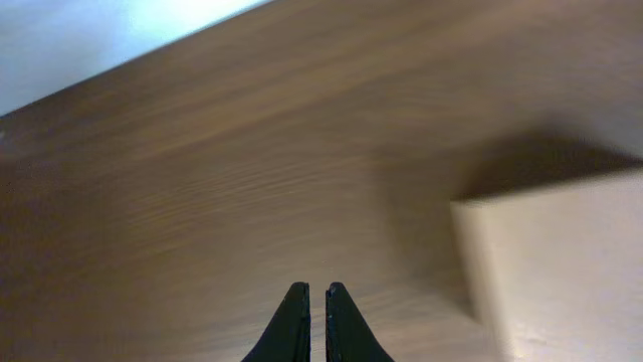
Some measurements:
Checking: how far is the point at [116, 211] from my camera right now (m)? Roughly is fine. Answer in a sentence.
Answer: Looking through the camera, the point at [116, 211] is about 0.47 meters away.
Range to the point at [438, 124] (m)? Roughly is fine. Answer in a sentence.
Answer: In camera coordinates, the point at [438, 124] has a depth of 0.37 meters.
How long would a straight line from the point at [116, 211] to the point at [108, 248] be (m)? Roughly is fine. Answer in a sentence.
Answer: Taking depth into account, the point at [116, 211] and the point at [108, 248] are 0.06 meters apart.
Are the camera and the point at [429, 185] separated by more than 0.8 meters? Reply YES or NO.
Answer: NO.
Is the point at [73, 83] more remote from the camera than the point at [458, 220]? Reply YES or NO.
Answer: YES.
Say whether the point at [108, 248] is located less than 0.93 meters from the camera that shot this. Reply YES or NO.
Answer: YES.
